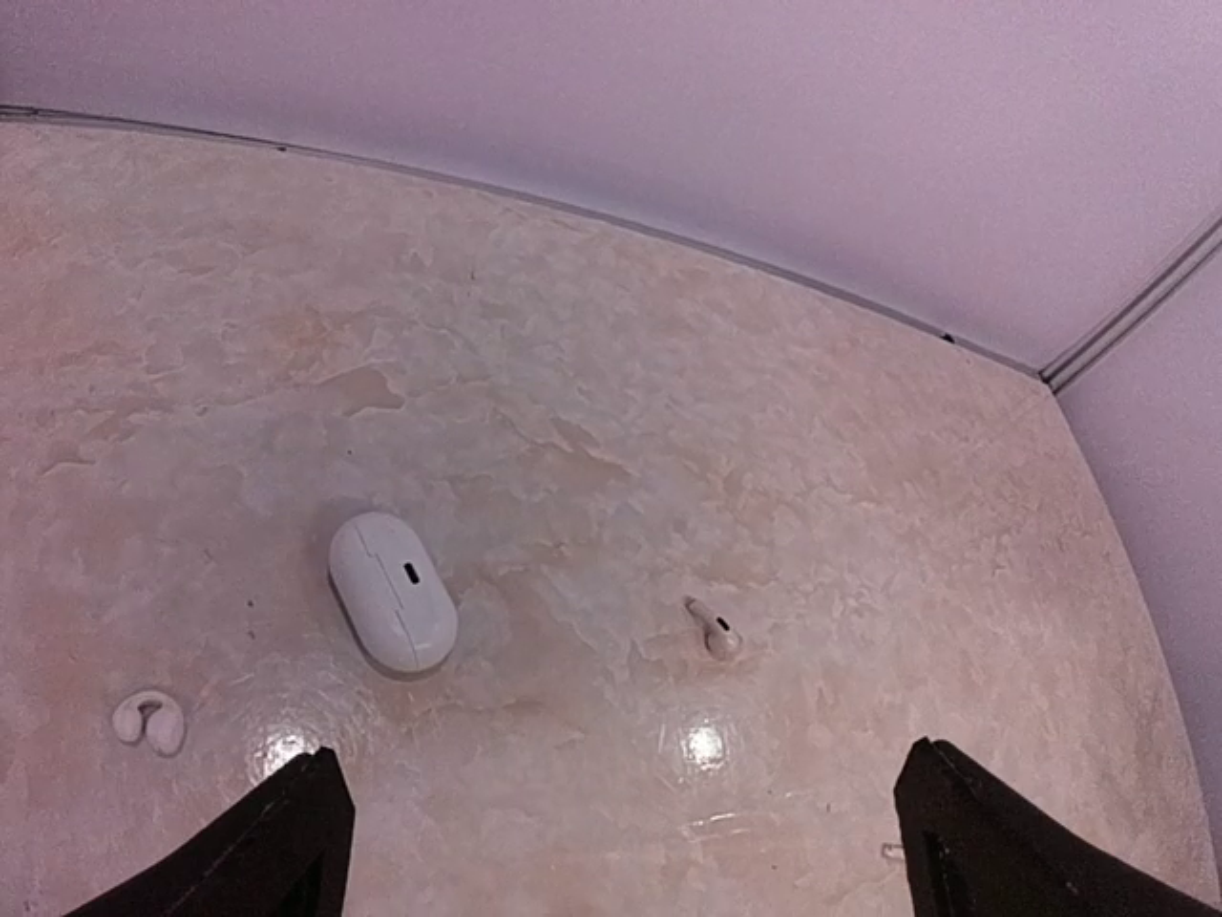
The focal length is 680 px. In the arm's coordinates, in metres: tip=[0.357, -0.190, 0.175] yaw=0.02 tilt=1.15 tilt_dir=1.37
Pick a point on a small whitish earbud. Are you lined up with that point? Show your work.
Small whitish earbud: at (722, 640)
Spot straight below the gripper: (428, 845)
Gap right in the picture: about 0.128 m
Gap up in the picture: about 0.100 m
Picture right, in the arm's axes = (cos(yaw), sin(yaw)) = (cos(0.02), sin(0.02)) = (1.000, 0.020)
Picture up, in the arm's axes = (-sin(yaw), cos(yaw)) = (-0.020, 1.000)
Move = gap right * picture right + gap up * picture up = 0.128 * (1.000, 0.020) + 0.100 * (-0.020, 1.000) = (0.126, 0.103) m
Goal = tip + move = (0.357, -0.190) + (0.126, 0.103) = (0.483, -0.087) m
Length of the move = sqrt(0.126^2 + 0.103^2) = 0.163 m
Lined up (within 0.02 m)? 0.163 >= 0.02, so no
